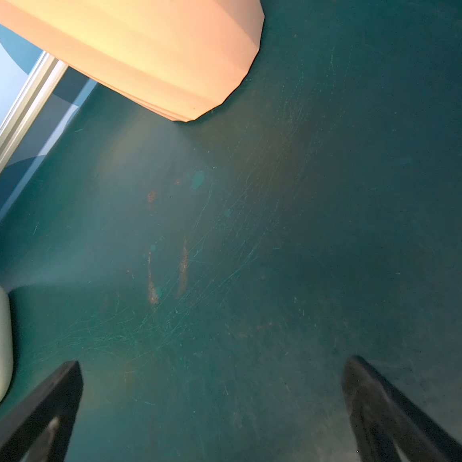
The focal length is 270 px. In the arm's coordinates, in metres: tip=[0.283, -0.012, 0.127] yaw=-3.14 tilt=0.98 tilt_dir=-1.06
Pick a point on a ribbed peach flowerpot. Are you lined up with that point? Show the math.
Ribbed peach flowerpot: at (171, 52)
Going straight down, the gripper lands at: (301, 348)
Offset right in the image ~ -0.051 m
Offset up in the image ~ 0.205 m
Image right, in the arm's axes = (cos(yaw), sin(yaw)) = (cos(-3.14), sin(-3.14)) = (-1.000, -0.002)
Image up, in the arm's axes = (-sin(yaw), cos(yaw)) = (0.002, -1.000)
Move = offset right * image right + offset up * image up = -0.051 * (-1.000, -0.002) + 0.205 * (0.002, -1.000) = (0.051, -0.205) m
Goal = tip + move = (0.283, -0.012) + (0.051, -0.205) = (0.334, -0.217) m
Length of the move = sqrt(0.051**2 + (-0.205)**2) = 0.211 m
Lined up (within 0.02 m)? 0.211 >= 0.02, so no
